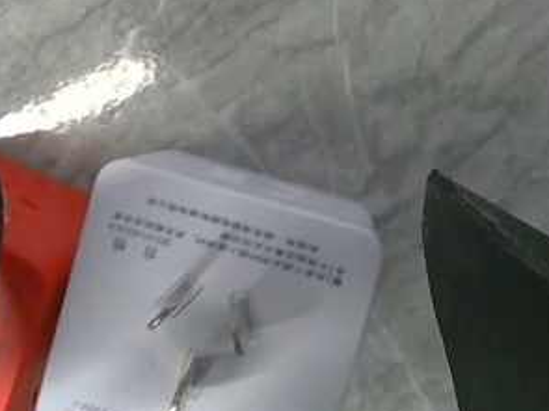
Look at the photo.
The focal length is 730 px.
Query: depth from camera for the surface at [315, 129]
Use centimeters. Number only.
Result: 20.0
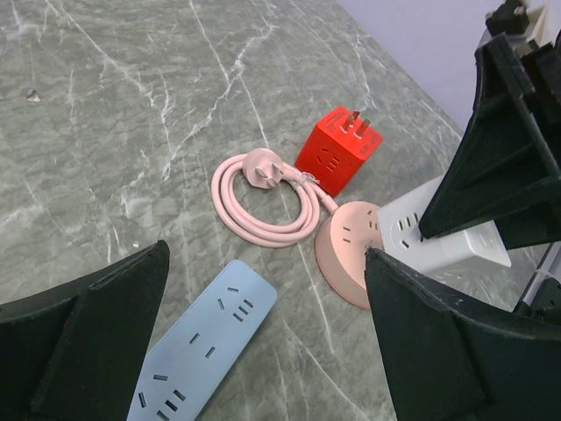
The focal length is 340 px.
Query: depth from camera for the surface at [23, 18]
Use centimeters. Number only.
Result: 32.6
